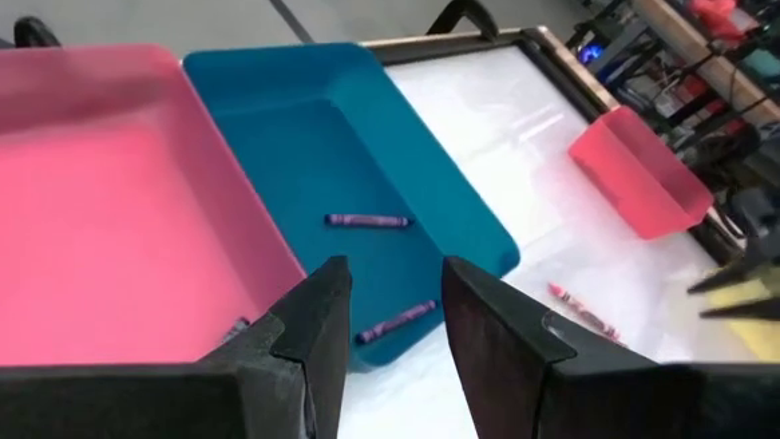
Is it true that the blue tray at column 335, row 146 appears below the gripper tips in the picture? No.
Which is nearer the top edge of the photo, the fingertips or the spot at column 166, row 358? The fingertips.
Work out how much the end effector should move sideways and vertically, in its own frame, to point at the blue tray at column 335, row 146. Left by 1.2 in / down by 1.4 in.
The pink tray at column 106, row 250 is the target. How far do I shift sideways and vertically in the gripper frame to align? Left by 6.6 in / down by 2.5 in.
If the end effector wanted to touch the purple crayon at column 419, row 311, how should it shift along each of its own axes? Right by 1.7 in / down by 5.9 in / forward by 8.3 in.
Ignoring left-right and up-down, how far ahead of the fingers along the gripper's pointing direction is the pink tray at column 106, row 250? 5.8 in.
